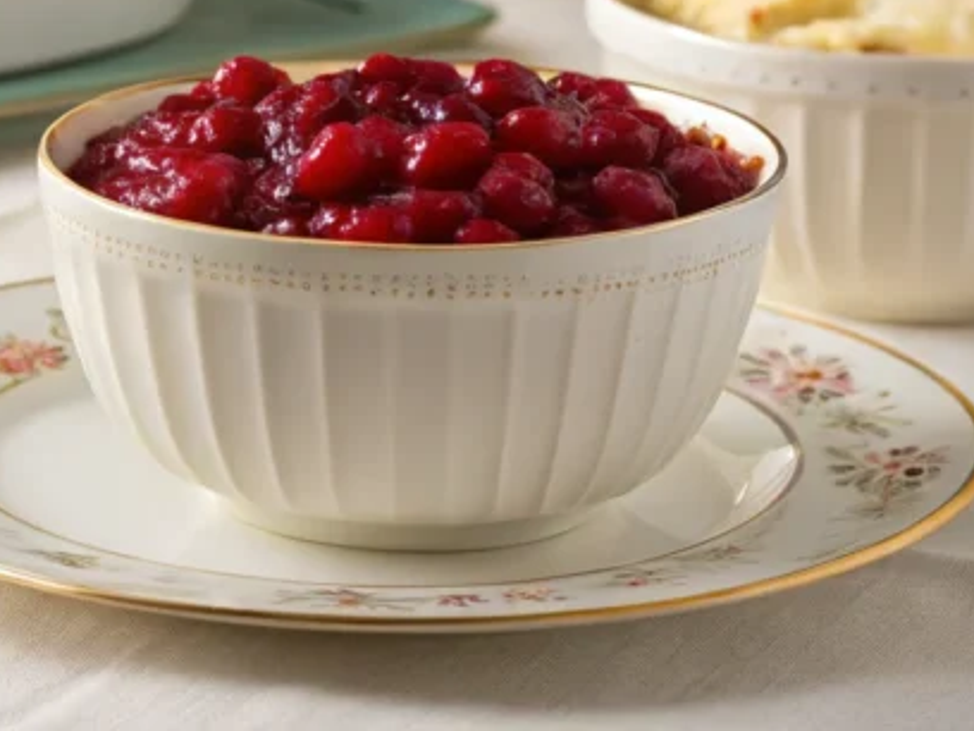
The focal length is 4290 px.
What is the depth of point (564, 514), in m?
0.91
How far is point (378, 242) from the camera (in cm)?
87.0
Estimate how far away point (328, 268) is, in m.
0.87
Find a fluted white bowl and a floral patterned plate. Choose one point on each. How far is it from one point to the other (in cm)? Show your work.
Fluted white bowl: at (407, 354), depth ≈ 87.1 cm
Floral patterned plate: at (149, 536), depth ≈ 91.0 cm
Difference in the image plane ≈ 6.6 cm
Depth difference = 91.0 - 87.1 = 3.9 cm
Straight-line distance = √(difference in the image plane² + depth difference²) = √(6.6² + 3.9²) = 7.7 cm
